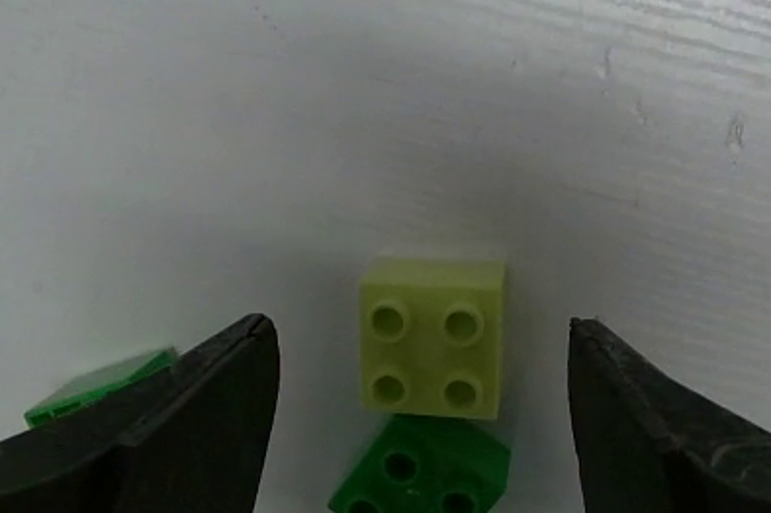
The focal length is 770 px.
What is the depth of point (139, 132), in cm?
18.7
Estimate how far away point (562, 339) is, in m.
0.185
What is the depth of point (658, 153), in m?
0.171
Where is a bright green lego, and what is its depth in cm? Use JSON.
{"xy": [429, 312], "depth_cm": 16.7}
